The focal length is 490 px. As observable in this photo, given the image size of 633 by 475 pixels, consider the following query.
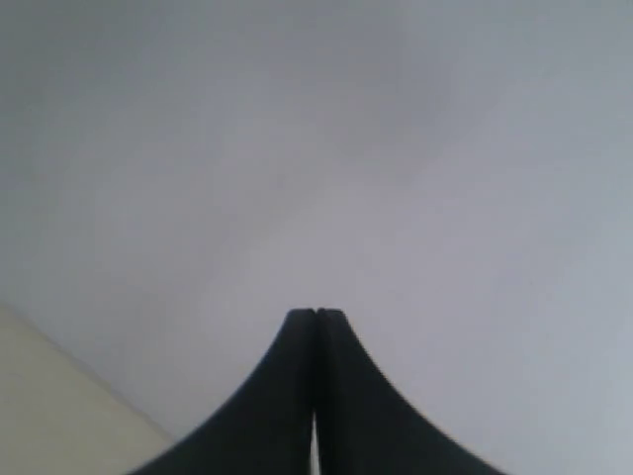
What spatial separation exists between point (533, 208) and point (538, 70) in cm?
17.3

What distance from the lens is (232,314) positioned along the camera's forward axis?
651 millimetres

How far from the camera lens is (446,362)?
64.4 centimetres

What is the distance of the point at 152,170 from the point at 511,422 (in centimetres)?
57.2

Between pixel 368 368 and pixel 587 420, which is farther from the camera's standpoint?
pixel 587 420

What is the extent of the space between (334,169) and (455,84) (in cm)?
18.7

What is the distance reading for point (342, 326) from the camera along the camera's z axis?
0.344 ft

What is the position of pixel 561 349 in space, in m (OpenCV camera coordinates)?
(0.321, 0.175, 0.640)

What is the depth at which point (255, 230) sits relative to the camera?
2.091ft

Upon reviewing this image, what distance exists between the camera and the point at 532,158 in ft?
2.051

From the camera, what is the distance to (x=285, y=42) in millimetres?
619

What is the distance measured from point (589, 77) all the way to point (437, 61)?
18.8 centimetres

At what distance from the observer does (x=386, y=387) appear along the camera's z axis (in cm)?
8.2

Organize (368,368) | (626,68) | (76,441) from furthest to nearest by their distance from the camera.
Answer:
(626,68)
(76,441)
(368,368)

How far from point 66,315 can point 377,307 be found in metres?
0.401

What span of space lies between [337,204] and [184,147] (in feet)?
0.688

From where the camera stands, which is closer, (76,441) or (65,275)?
(76,441)

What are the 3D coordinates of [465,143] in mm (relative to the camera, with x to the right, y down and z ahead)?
(193, -92, 626)

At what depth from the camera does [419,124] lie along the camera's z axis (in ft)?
2.055

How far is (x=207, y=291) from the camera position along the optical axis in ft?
2.116

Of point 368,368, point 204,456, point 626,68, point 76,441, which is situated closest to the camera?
point 204,456

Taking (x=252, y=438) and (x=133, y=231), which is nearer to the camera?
(x=252, y=438)

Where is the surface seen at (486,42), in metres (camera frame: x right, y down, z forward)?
(0.215, -0.218, 0.616)
